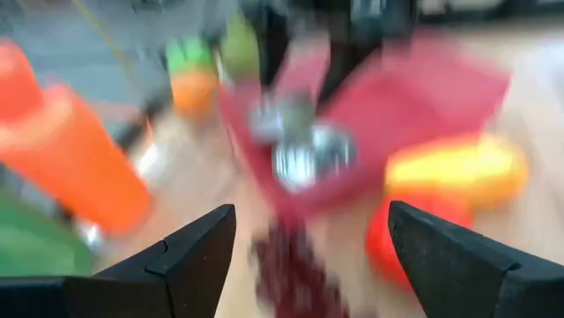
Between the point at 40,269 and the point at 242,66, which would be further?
the point at 242,66

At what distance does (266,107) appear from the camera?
0.317 metres

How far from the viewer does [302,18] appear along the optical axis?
276 mm

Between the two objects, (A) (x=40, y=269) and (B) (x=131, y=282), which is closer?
(B) (x=131, y=282)

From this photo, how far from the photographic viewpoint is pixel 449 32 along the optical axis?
45.1 centimetres

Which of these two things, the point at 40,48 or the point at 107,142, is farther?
the point at 40,48

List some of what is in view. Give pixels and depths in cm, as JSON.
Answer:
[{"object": "dark red grapes", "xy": [296, 270], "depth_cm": 20.5}]

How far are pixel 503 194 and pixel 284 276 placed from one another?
189mm

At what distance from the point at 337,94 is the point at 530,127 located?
0.694ft

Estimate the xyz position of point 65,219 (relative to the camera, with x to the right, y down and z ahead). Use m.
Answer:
(-0.255, 0.067, 0.329)

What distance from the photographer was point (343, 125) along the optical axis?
355 mm

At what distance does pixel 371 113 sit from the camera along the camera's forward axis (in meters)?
0.360

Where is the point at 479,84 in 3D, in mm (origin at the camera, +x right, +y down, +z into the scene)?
(195, -78, 282)

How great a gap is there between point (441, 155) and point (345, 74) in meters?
0.107

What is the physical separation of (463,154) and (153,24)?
12.130ft

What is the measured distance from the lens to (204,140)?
1.284ft

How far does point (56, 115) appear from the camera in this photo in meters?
0.230

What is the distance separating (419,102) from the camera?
1.165ft
